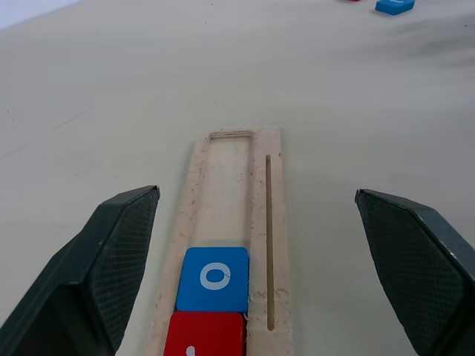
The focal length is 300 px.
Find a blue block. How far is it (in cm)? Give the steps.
Pixel: (215, 272)
Edge pixels: (180, 278), (248, 280)
Size in pixels = √((248 - 180)² + (280 - 278)²) = 68 px
Actual size ≈ 3.2 cm
Depth = focal length × actual size / size in pixels = 300 × 3.2 / 68 = 14.1 cm
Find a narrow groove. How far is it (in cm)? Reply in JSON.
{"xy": [271, 307], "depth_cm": 12.8}
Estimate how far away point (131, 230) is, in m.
0.08
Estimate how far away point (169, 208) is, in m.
0.19
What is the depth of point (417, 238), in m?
0.07
